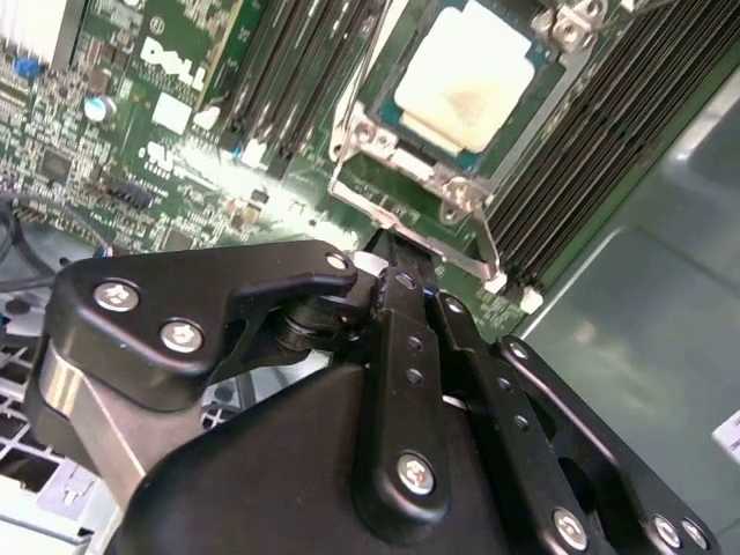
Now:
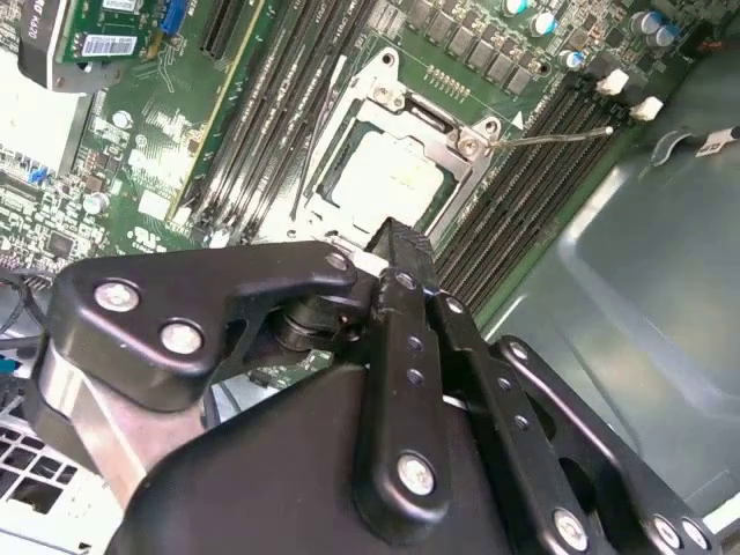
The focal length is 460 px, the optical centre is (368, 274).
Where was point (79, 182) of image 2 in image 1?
[79, 82]
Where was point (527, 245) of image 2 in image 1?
[626, 166]
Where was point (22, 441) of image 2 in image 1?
[9, 405]
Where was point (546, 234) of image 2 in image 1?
[648, 153]
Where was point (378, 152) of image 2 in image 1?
[455, 36]
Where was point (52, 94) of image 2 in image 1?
out of view
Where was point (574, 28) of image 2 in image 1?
out of view
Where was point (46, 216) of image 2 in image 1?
[39, 128]
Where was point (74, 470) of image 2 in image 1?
hidden
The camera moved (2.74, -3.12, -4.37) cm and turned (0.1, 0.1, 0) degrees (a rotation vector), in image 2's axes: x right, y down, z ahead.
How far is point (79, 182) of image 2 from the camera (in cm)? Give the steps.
Same point in image 1: (79, 82)
Lens distortion: small
With the camera's turn undone = (79, 82) rotated by (-0.1, -0.1, 0) degrees = (78, 83)
Disparity in y = 83 - 182 = -99 px
Pixels from centre = 83 - 274 = -191 px
Depth = (focal length * move down - pixels from centre * move ahead) / disparity = (460 * (-3.12) - (-191) * (-4.37)) / (-99) = (-1435.2 - 834.67) / (-99) = -2269.87 / (-99) = 22.9 cm
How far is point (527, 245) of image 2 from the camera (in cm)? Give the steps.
Same point in image 1: (626, 166)
Lens distortion: small
With the camera's turn undone = (626, 166) rotated by (-0.1, -0.1, 0) degrees = (625, 167)
Disparity in x = 625 - 527 = 98 px
Pixels from centre = 625 - 368 = 257 px
Depth = (focal length * move right - pixels from centre * move ahead) / disparity = (460 * 2.74 - 257 * (-4.37)) / 98 = (1260.4 - (-1123.09)) / 98 = 2383.49 / 98 = 24.3 cm
